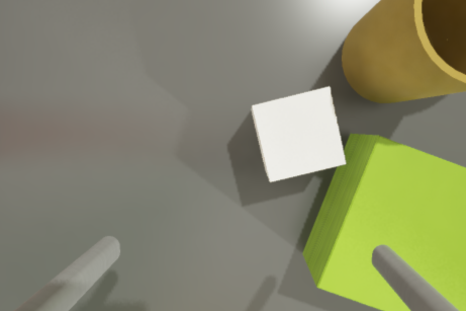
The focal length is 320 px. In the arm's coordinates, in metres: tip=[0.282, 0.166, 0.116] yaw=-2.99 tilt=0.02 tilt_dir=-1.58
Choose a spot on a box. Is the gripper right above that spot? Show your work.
Box: at (449, 242)
Spot straight below the gripper: (246, 197)
Offset right in the picture ~ 0.124 m
Offset up in the picture ~ -0.012 m
Picture right, in the arm's axes = (cos(yaw), sin(yaw)) = (cos(-2.99), sin(-2.99)) = (-0.989, -0.151)
Picture up, in the arm's axes = (-sin(yaw), cos(yaw)) = (0.151, -0.989)
Move = offset right * picture right + offset up * picture up = 0.124 * (-0.989, -0.151) + (-0.012) * (0.151, -0.989) = (-0.124, -0.007) m
Target = tip + move = (0.282, 0.166) + (-0.124, -0.007) = (0.158, 0.159) m
Length of the move = sqrt((-0.124)**2 + (-0.007)**2) = 0.124 m
Lined up (within 0.02 m)? 0.124 >= 0.02, so no
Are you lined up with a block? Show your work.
Block: at (298, 134)
Spot straight below the gripper: (246, 197)
Offset right in the picture ~ 0.030 m
Offset up in the picture ~ 0.051 m
Picture right, in the arm's axes = (cos(yaw), sin(yaw)) = (cos(-2.99), sin(-2.99)) = (-0.989, -0.151)
Picture up, in the arm's axes = (-sin(yaw), cos(yaw)) = (0.151, -0.989)
Move = offset right * picture right + offset up * picture up = 0.030 * (-0.989, -0.151) + 0.051 * (0.151, -0.989) = (-0.022, -0.055) m
Target = tip + move = (0.282, 0.166) + (-0.022, -0.055) = (0.260, 0.111) m
Length of the move = sqrt((-0.022)**2 + (-0.055)**2) = 0.059 m
Lined up (within 0.02 m)? 0.059 >= 0.02, so no
